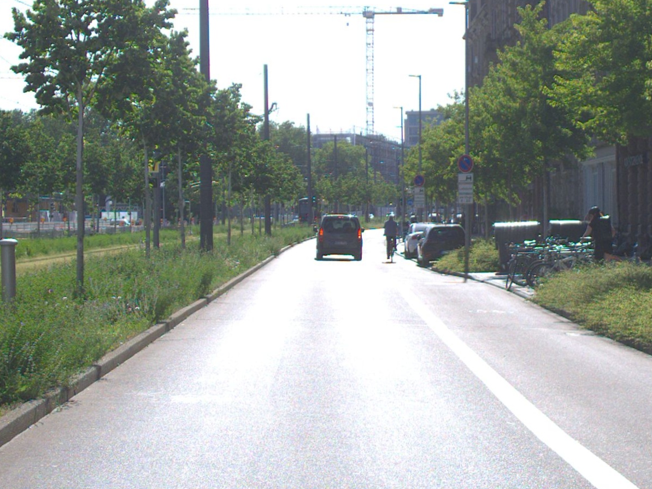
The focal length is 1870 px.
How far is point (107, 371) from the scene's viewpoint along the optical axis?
57.5 ft

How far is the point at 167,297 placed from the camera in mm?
26066

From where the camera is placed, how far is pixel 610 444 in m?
13.3

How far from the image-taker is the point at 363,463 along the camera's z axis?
12.0m

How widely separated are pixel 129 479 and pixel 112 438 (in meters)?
2.08

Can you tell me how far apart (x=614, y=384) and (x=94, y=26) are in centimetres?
1008

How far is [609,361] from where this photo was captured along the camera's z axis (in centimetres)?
2211

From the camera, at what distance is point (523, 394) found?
17249 millimetres

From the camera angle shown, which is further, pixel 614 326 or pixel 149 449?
pixel 614 326

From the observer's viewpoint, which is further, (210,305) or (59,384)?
(210,305)

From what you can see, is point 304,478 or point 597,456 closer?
point 304,478

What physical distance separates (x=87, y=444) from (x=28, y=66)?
14551 mm

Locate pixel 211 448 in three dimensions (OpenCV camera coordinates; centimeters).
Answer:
(-77, 137, 1265)

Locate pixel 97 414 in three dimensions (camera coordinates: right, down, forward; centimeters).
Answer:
(-180, 133, 1478)

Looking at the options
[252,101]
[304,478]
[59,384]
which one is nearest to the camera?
[304,478]

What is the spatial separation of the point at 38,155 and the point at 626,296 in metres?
50.5

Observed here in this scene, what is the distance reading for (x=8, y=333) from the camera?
14.9 meters

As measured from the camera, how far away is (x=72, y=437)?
1322cm

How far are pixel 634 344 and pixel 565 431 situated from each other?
438 inches

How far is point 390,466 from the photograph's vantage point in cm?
1194

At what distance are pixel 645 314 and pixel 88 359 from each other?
1158 centimetres

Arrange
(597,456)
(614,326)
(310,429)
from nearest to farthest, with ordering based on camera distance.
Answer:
1. (597,456)
2. (310,429)
3. (614,326)

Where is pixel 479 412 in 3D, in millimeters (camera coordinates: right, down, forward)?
(1267, 1385, 15506)
